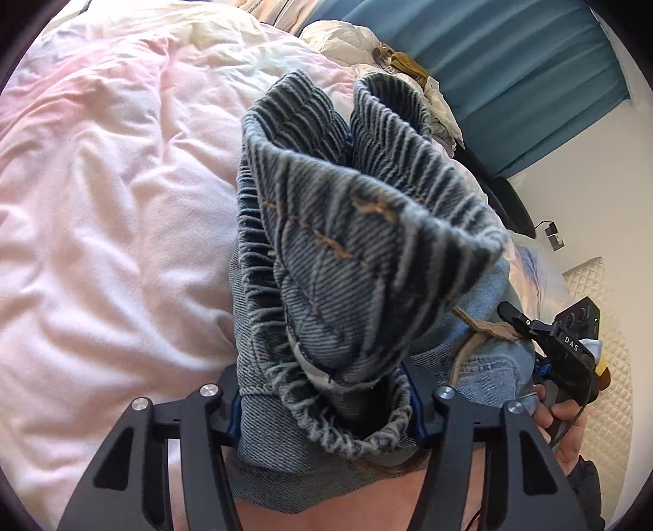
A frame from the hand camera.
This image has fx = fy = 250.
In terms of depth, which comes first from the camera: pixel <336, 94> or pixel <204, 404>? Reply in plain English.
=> Of pixel <336, 94> and pixel <204, 404>, nearest the camera position is pixel <204, 404>.
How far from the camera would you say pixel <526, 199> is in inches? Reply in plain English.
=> Pixel <526, 199> lies at roughly 50.8 inches from the camera.
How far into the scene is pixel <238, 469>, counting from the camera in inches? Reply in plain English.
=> Pixel <238, 469> appears at a camera distance of 3.0 inches.
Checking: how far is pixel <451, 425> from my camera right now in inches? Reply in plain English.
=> The distance from the camera to pixel <451, 425> comes out to 2.5 inches.
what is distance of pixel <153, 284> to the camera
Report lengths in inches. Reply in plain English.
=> The camera is separated from pixel <153, 284> by 3.7 inches.
